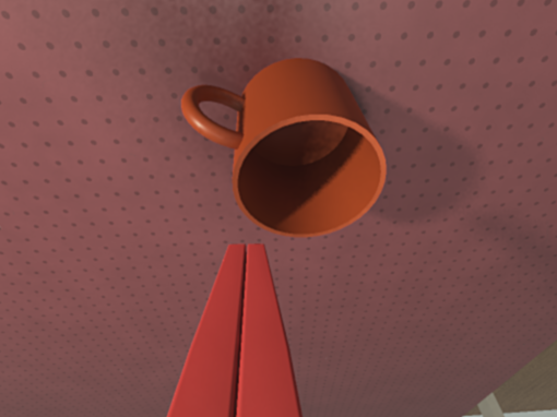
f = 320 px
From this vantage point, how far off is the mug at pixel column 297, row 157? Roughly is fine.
approx. 27 centimeters

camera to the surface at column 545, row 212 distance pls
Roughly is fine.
approx. 34 centimeters

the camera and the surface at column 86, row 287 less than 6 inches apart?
no

